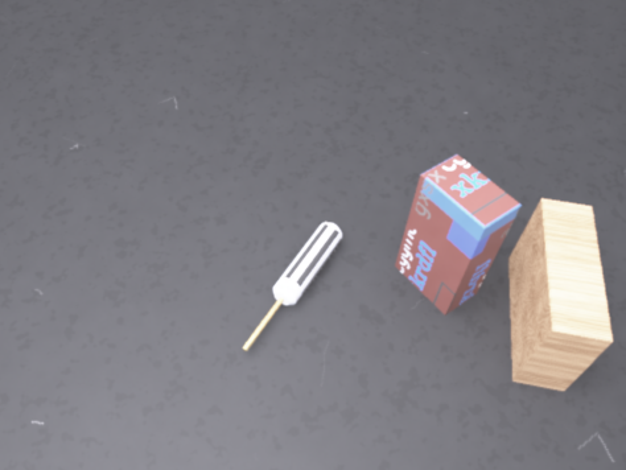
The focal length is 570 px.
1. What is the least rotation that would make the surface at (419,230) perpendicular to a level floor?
approximately 0 degrees
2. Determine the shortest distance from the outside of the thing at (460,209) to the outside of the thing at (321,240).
approximately 4 cm
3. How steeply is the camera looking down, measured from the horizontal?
approximately 51 degrees
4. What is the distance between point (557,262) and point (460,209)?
approximately 6 cm
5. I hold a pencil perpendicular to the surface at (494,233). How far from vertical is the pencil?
approximately 90 degrees
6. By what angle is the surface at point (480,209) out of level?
approximately 0 degrees
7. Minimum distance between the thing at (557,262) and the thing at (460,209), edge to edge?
approximately 2 cm
